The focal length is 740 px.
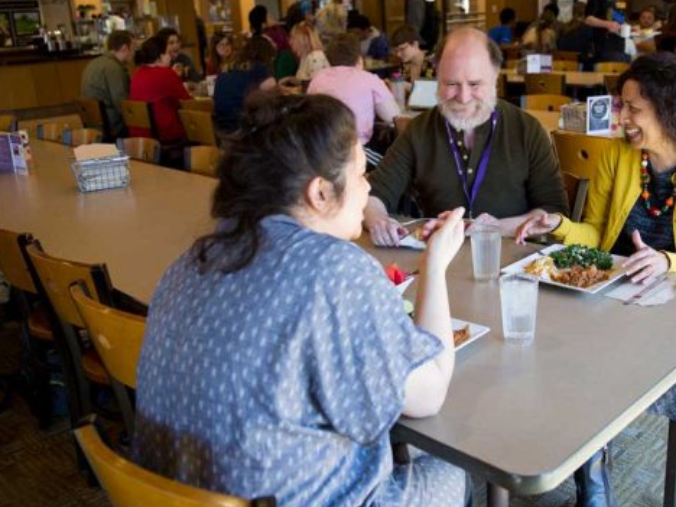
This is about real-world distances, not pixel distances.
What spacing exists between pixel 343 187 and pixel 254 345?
32 cm

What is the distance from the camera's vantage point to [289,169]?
116 cm

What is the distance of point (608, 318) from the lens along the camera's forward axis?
1499 millimetres

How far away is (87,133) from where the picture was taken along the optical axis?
4501 mm

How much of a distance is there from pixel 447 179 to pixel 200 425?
153cm

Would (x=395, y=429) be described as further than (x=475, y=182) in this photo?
No

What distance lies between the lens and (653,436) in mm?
2379

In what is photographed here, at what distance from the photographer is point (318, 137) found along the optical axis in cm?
117

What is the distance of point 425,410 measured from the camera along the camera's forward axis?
118 cm

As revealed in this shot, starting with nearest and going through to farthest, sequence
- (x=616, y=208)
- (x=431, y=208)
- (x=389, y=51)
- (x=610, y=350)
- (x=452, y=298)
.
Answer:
(x=610, y=350) < (x=452, y=298) < (x=616, y=208) < (x=431, y=208) < (x=389, y=51)

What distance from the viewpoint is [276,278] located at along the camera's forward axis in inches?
41.7

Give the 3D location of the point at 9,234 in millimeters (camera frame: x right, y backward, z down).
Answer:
(-898, -2136, -54)

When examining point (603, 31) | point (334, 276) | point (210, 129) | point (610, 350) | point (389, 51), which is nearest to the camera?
point (334, 276)

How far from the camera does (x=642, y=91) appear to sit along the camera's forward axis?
1.97m

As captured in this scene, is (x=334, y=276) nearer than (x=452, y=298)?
Yes

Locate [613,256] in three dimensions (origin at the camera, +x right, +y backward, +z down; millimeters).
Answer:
(673, -1763, 8)

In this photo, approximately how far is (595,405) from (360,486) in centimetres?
40

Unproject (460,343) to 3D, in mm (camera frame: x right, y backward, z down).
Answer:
(234, -1409, 171)

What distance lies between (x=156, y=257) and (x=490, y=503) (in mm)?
1175

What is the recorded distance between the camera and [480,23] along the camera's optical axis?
12.5m

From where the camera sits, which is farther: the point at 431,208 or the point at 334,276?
the point at 431,208

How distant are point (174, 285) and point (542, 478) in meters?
0.62

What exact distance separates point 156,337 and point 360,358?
326mm
